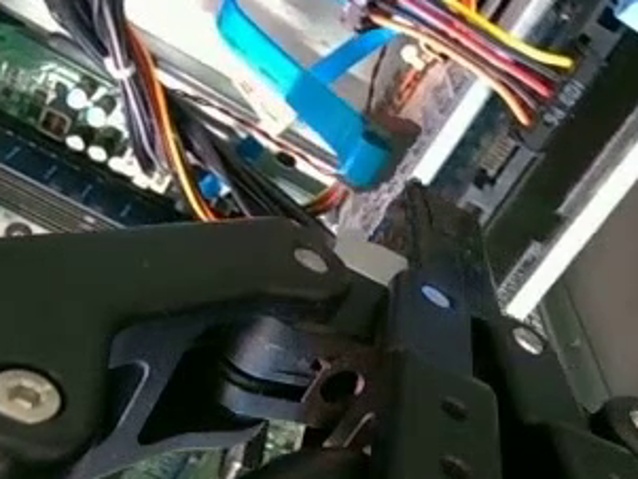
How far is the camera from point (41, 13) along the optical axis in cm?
33.1

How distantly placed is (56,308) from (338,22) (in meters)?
0.267

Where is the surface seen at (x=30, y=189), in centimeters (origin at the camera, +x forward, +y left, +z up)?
(33.3, 11.1, 1.9)

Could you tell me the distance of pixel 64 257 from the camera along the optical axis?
0.094 metres

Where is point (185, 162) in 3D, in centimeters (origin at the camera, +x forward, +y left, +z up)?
(29.3, 4.5, 2.6)

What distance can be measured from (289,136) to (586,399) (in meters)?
0.134

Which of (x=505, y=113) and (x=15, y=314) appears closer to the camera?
(x=15, y=314)

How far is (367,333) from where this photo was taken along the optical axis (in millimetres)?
120

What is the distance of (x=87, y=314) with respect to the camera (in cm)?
8.7

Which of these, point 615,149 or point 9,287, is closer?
point 9,287

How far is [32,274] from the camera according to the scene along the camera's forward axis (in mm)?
89

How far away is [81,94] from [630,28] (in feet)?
0.711

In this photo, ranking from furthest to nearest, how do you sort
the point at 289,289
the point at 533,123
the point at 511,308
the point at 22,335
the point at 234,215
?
the point at 234,215 → the point at 511,308 → the point at 533,123 → the point at 289,289 → the point at 22,335

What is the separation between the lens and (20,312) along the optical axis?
83 mm

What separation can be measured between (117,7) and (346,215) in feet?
0.307

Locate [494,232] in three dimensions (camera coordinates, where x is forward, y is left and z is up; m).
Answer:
(0.202, -0.043, 0.002)

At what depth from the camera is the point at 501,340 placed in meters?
0.125

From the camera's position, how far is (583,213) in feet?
0.645

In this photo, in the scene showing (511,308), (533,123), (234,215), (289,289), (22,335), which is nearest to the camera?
(22,335)

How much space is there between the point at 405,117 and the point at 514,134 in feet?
0.209

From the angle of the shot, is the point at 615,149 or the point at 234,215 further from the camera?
the point at 234,215

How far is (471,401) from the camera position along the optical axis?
9.8 centimetres

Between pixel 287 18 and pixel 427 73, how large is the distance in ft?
0.324
